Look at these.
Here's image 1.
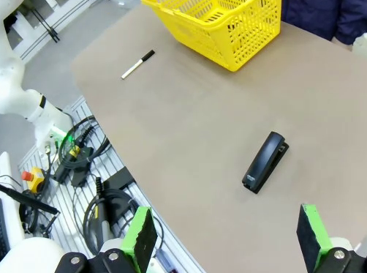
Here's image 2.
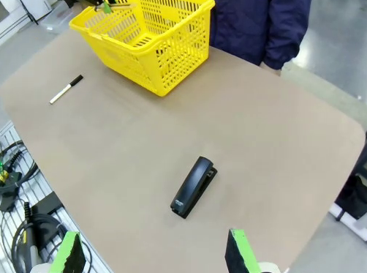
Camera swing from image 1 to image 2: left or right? right
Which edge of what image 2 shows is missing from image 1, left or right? right
